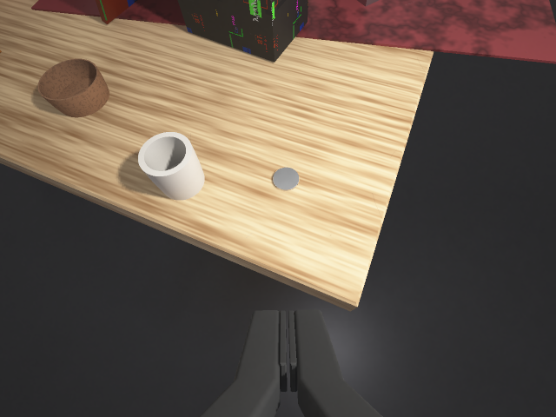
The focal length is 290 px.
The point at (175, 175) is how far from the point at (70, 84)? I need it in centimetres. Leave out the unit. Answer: 17.5
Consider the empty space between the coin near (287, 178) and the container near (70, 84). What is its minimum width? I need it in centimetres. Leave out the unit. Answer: 16.7
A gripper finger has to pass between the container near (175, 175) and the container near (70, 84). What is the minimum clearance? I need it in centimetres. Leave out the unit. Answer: 9.4
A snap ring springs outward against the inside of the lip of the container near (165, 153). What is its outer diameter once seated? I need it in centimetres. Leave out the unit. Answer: 2.7
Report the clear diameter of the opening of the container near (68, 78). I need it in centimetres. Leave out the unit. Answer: 4.7
